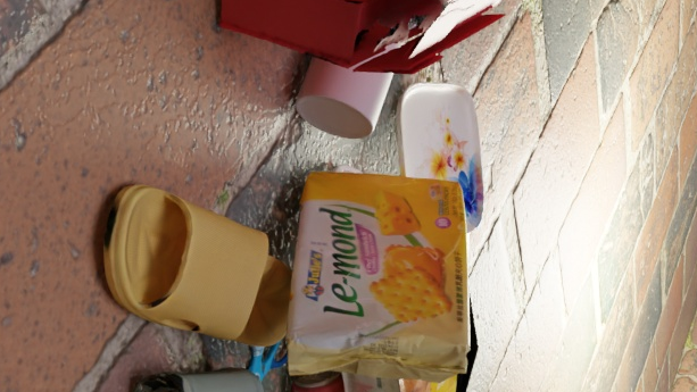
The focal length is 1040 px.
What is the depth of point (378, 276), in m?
0.93
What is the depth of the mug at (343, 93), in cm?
101.7
